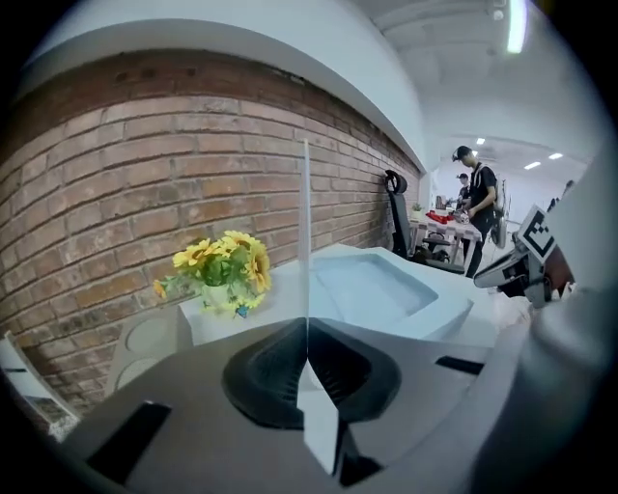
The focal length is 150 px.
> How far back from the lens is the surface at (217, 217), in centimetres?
About 33.4cm.
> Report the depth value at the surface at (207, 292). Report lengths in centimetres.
22.3cm, roughly.
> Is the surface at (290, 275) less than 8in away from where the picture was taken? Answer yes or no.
No
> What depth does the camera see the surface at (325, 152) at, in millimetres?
It's 528mm away.
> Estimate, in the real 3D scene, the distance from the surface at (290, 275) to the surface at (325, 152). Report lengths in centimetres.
49.7cm
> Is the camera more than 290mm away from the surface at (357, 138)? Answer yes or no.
Yes
